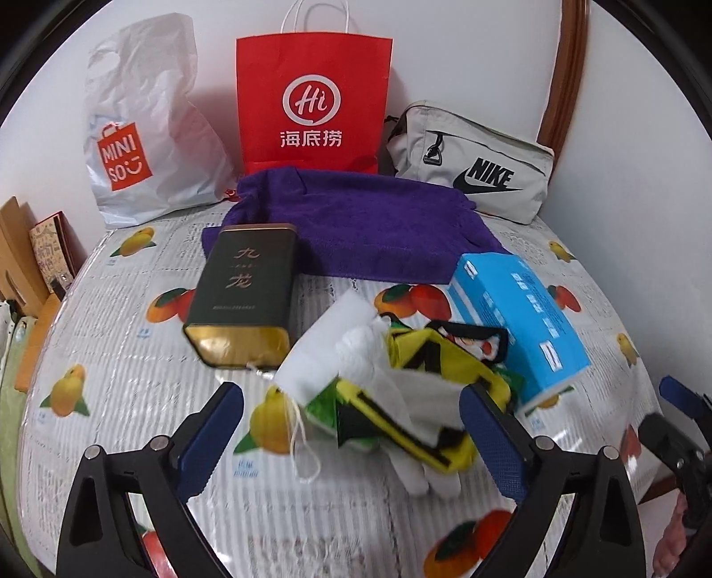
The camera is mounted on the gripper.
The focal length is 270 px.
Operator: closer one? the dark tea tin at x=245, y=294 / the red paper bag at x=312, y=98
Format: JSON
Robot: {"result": "dark tea tin"}
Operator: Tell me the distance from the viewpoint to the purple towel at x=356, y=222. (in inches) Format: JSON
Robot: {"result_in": 14.2}
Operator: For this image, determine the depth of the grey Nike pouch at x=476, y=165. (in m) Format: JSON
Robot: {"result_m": 0.390}
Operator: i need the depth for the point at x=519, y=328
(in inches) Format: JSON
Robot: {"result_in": 7.8}
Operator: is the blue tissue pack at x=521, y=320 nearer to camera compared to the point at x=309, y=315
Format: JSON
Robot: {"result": true}
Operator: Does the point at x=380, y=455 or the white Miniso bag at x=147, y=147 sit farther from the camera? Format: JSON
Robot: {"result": "white Miniso bag at x=147, y=147"}
